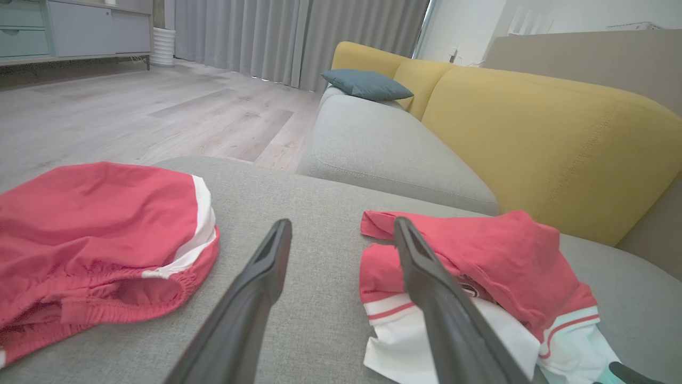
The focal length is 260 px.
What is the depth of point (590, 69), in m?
0.90
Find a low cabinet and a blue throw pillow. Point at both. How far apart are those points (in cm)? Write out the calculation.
Low cabinet: pixel (70, 29), depth ≈ 154.7 cm
Blue throw pillow: pixel (366, 85), depth ≈ 160.7 cm
Offset in the image plane ≈ 195.2 cm
Depth offset = 160.7 - 154.7 = 6.0 cm
Straight-line distance = √(offset in the image plane² + depth offset²) = √(195.2² + 6.0²) = 195.3 cm
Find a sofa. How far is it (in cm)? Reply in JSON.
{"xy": [384, 154], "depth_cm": 71.6}
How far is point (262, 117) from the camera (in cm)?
196.5
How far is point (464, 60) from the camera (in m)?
1.89
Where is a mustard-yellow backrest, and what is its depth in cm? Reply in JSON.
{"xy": [538, 143], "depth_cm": 67.5}
